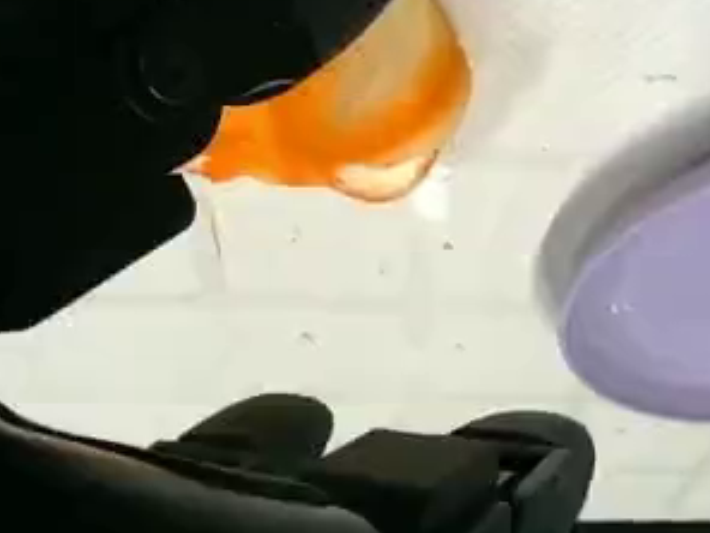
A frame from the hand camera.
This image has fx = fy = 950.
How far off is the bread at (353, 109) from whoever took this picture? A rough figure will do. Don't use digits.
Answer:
twenty-seven centimetres
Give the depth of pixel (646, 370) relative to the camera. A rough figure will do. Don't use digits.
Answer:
forty-three centimetres
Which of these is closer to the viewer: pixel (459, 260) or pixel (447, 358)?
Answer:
pixel (459, 260)
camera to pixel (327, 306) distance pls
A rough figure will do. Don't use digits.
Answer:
forty-one centimetres
